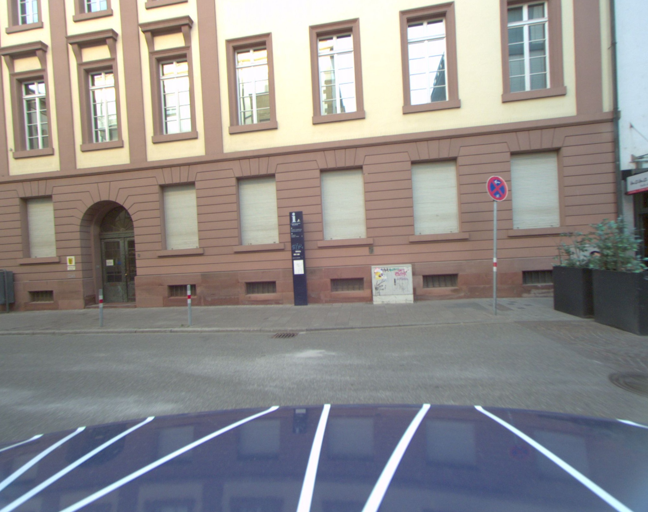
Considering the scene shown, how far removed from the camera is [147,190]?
32.1 feet

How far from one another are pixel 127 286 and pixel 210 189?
16.2ft

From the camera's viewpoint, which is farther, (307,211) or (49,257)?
(49,257)

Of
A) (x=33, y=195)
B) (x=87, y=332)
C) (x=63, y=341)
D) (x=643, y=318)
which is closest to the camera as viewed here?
(x=643, y=318)

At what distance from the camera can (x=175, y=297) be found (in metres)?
9.86

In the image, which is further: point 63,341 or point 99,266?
point 99,266

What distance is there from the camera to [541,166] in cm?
817

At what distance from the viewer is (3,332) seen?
27.0 feet

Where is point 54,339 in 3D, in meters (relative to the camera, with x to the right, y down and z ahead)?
(-6.69, 2.06, 7.39)

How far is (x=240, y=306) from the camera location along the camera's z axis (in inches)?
366

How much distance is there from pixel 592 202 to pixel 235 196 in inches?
397

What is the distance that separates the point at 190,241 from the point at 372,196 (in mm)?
6095

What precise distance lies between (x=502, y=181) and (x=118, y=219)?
13894 mm

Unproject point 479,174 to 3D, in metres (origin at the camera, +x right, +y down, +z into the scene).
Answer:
(4.35, -2.26, 8.16)

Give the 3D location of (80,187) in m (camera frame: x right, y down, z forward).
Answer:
(-8.29, -2.34, 10.13)

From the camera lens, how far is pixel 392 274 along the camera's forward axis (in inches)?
325

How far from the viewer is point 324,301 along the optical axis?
8909 mm

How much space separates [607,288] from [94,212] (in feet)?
46.7

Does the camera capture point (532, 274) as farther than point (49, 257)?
No

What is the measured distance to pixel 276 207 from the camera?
9221mm

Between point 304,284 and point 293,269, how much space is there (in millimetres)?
563

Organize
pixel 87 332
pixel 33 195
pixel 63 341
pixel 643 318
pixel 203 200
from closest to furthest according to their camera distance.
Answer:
pixel 643 318 < pixel 63 341 < pixel 87 332 < pixel 203 200 < pixel 33 195

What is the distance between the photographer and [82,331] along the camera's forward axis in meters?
7.88
